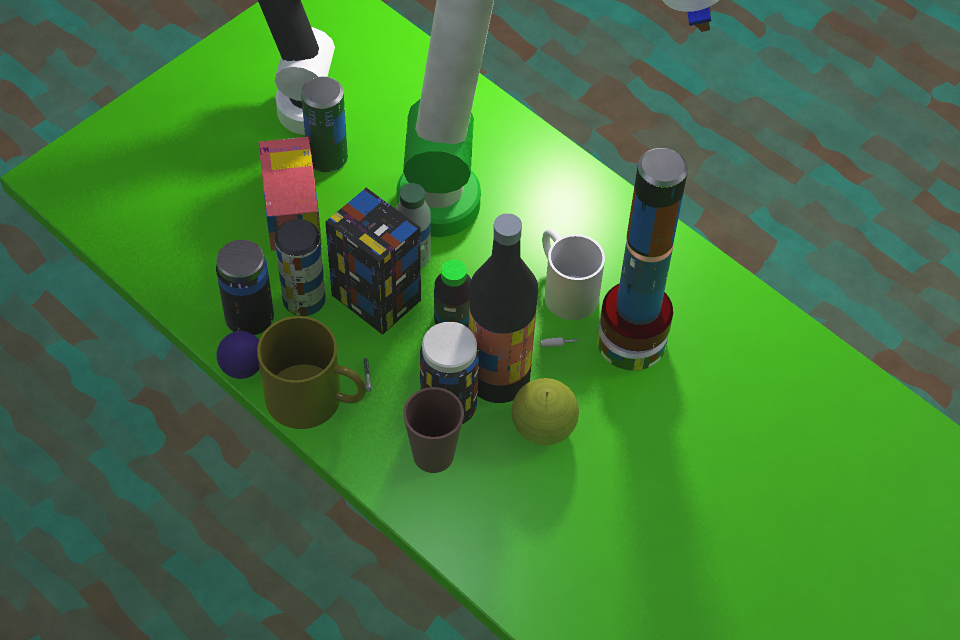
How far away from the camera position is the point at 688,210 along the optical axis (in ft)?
10.202

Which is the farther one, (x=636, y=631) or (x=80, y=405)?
(x=80, y=405)

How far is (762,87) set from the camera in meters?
3.283

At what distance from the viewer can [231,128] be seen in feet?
7.345

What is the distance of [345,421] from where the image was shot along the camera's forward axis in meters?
1.991

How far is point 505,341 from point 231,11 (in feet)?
5.515

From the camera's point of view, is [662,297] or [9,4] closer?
[662,297]

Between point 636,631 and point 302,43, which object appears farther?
point 302,43

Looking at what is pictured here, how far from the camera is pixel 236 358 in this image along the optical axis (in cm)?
197.8

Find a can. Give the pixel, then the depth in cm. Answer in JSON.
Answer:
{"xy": [325, 123], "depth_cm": 211.5}

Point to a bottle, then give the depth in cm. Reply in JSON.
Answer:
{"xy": [452, 294], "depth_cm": 200.0}

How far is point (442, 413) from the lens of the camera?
193.8cm

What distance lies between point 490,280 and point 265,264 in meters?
0.301

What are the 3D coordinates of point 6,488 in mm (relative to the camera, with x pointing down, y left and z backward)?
(275, 773, -2756)

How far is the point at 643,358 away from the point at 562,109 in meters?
1.305

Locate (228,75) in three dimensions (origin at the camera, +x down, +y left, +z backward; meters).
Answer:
(-0.332, 0.341, -2.291)

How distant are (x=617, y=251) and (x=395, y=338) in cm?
30.9

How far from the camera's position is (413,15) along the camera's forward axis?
3369 millimetres

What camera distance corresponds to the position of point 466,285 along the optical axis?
200.4 centimetres
